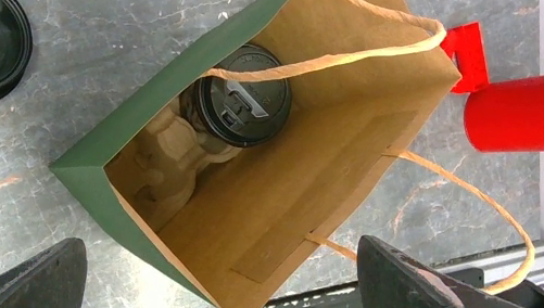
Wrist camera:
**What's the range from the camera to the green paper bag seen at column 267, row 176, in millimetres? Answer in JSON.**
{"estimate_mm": 379}

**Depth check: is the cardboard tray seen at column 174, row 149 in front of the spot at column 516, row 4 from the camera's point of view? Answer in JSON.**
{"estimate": true}

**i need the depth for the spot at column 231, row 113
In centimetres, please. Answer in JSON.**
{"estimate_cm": 40.0}

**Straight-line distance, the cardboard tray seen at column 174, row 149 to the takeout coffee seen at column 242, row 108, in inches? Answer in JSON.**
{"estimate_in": 3.5}

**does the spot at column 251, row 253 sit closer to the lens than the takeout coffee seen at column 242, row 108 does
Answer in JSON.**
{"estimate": true}

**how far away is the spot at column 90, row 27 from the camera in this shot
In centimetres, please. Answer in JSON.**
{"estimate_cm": 45.3}

